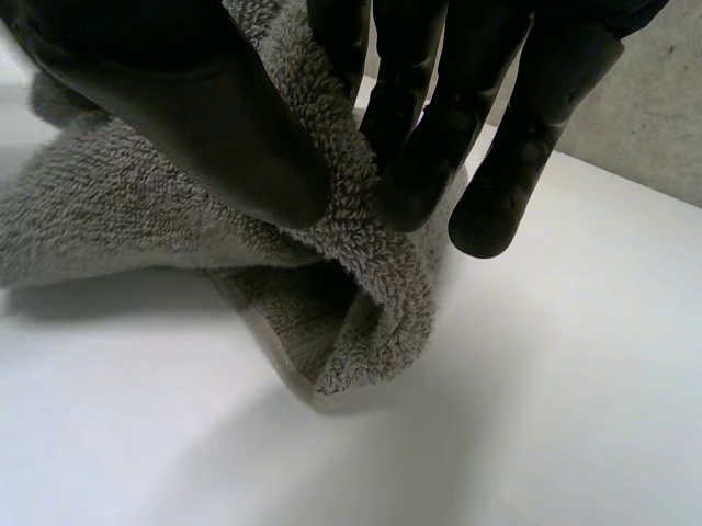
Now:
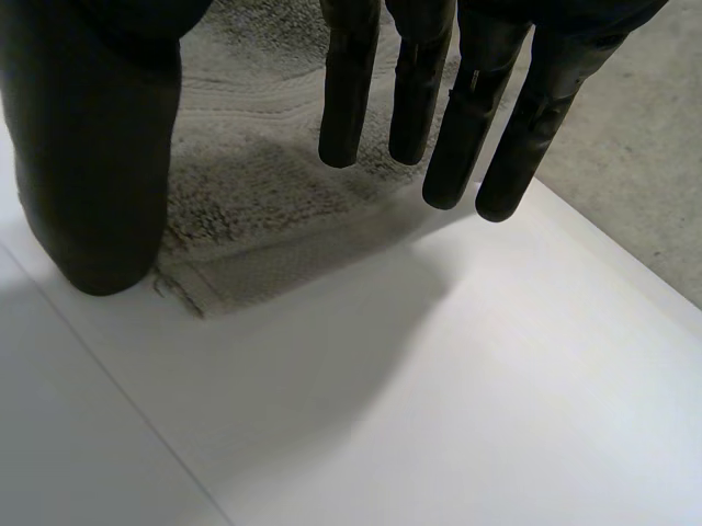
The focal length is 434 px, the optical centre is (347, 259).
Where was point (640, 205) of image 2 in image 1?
out of view
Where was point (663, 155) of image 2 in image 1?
out of view
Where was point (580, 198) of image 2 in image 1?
out of view
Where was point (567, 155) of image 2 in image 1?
out of view
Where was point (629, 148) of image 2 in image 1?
out of view
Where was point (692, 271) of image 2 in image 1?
out of view
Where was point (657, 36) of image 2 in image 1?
out of view
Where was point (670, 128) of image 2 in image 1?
out of view
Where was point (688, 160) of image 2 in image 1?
out of view
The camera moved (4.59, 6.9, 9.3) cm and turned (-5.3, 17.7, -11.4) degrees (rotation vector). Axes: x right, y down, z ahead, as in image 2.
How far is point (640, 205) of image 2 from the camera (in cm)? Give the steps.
Same point in image 1: out of view, so can't triangulate
Depth by eye: about 49.0 cm
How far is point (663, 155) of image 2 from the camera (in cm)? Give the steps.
Same point in image 1: out of view, so can't triangulate
Depth by eye: about 46.7 cm
